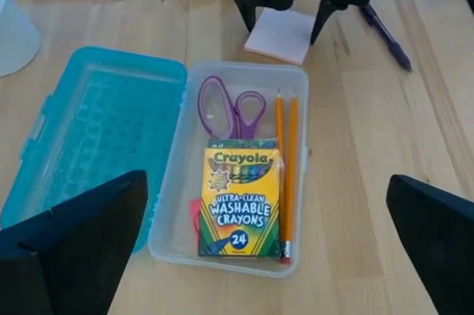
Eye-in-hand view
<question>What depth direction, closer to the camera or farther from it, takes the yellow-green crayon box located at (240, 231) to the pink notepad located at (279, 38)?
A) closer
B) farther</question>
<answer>B) farther</answer>
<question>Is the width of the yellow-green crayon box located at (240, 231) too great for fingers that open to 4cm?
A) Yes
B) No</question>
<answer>A) Yes</answer>
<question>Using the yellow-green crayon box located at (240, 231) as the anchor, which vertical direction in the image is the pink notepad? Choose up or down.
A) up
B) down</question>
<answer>A) up</answer>
